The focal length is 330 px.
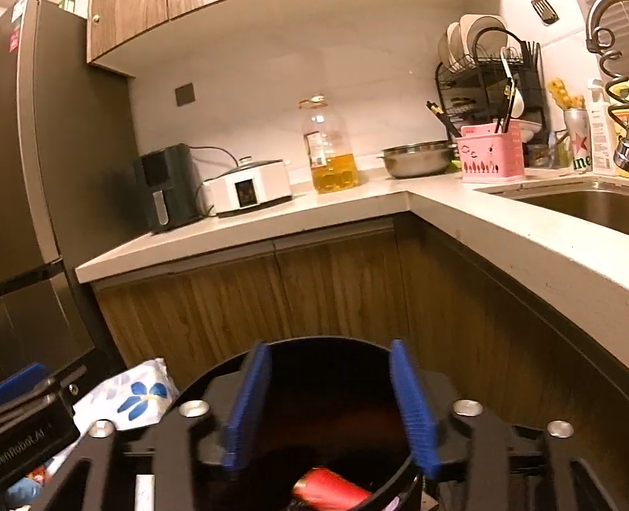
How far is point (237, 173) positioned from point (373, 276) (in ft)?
1.693

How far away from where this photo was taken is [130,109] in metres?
1.178

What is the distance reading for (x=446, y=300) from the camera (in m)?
0.631

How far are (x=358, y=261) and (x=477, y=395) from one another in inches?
16.30

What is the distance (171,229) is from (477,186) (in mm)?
947

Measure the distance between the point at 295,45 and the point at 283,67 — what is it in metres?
0.109

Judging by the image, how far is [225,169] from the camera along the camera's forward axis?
4.095ft

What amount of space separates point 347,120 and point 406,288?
2.429ft

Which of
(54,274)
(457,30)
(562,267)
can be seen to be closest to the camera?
(562,267)

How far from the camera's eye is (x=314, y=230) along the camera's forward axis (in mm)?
764

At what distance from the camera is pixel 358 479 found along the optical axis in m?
0.364

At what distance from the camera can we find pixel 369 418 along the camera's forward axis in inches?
12.48

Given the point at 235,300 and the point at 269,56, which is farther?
the point at 269,56

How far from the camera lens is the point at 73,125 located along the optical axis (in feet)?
2.670

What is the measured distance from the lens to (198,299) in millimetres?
823

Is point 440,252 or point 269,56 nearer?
point 440,252

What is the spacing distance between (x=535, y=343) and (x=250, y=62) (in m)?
1.333

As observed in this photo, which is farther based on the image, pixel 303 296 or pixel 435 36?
pixel 435 36

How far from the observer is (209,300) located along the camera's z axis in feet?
2.696

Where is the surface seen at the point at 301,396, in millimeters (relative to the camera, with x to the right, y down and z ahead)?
(-16, 160, 345)

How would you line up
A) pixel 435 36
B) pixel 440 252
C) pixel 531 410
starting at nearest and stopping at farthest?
pixel 531 410
pixel 440 252
pixel 435 36

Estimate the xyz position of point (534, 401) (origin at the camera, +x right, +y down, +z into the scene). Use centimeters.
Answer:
(25.0, 16.5, 28.1)

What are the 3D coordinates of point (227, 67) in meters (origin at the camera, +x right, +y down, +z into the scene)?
(-0.368, -0.779, 1.152)
